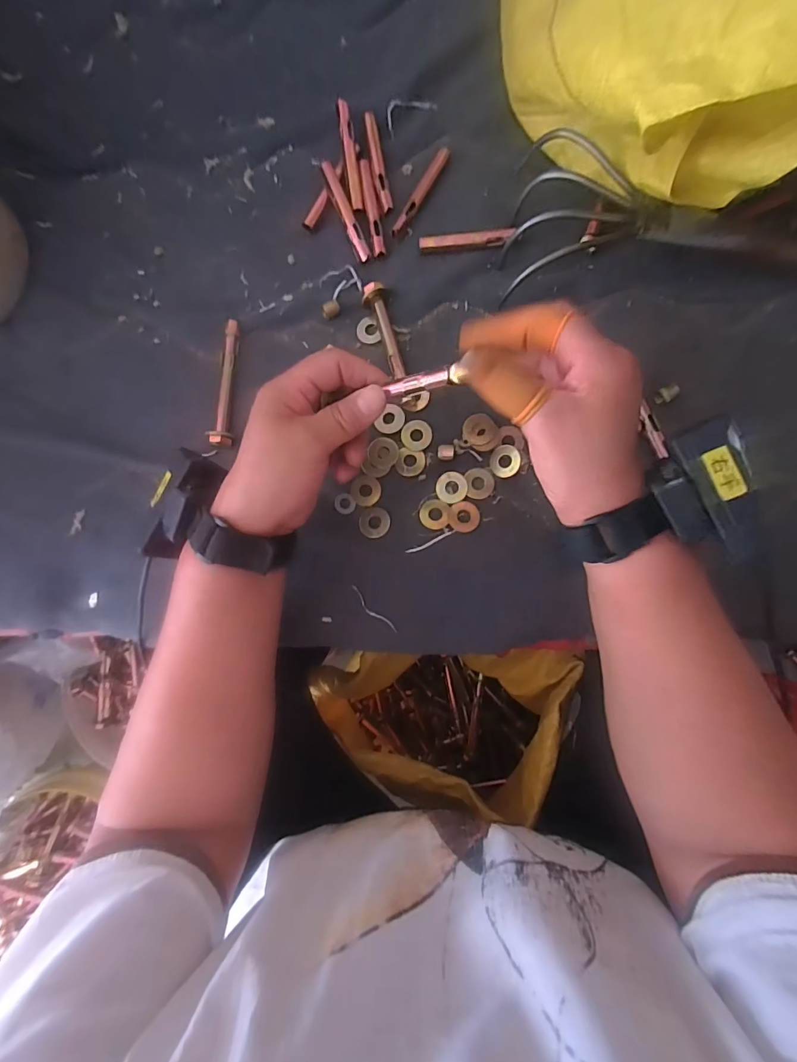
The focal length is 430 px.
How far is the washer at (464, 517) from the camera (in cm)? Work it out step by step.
Edge pixels: (464, 501), (464, 533)
Real size ≈ 2.5 cm
Apparent size = 533 − 501 = 32 px
Distance = focal length × real size ÷ apparent size = 430 × 2.5 ÷ 32 = 33.6 cm
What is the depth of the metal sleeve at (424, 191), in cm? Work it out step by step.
Edge pixels: (447, 148), (394, 236)
Real size ≈ 8.6 cm
Apparent size = √((447 − 394)² + (236 − 148)²) = 103 px
Distance = focal length × real size ÷ apparent size = 430 × 8.6 ÷ 103 = 35.9 cm
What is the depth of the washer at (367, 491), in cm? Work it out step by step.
Edge pixels: (365, 475), (365, 507)
Real size ≈ 2.6 cm
Apparent size = 507 − 475 = 32 px
Distance = focal length × real size ÷ apparent size = 430 × 2.6 ÷ 32 = 34.9 cm
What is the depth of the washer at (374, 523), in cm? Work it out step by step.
Edge pixels: (374, 506), (374, 539)
Real size ≈ 2.6 cm
Apparent size = 539 − 506 = 33 px
Distance = focal length × real size ÷ apparent size = 430 × 2.6 ÷ 33 = 33.9 cm
